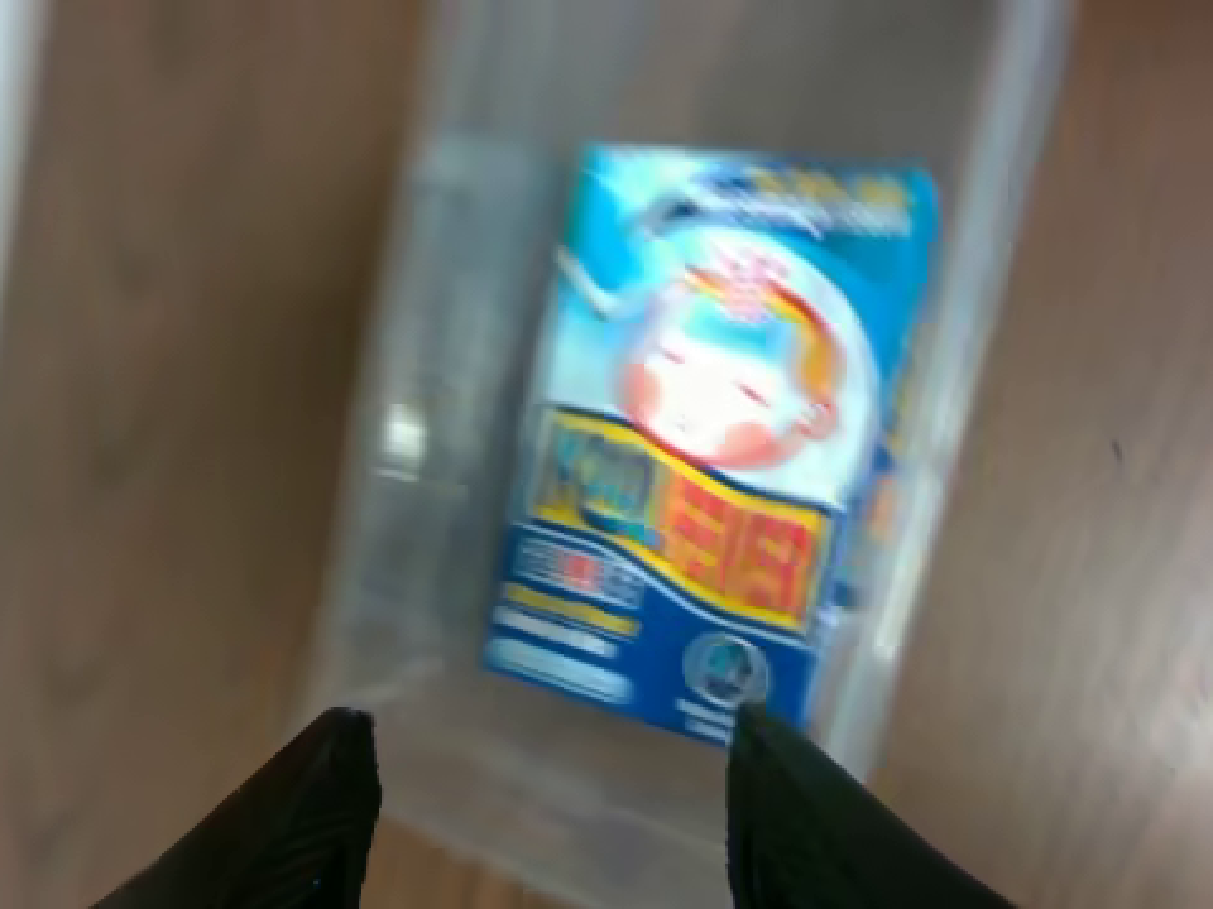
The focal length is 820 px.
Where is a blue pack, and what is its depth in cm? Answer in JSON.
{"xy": [744, 261], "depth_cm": 23.9}
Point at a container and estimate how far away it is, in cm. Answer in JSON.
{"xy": [559, 791], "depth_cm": 29.5}
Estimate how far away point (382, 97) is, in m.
0.326
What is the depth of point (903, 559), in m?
0.252
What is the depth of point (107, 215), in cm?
38.5
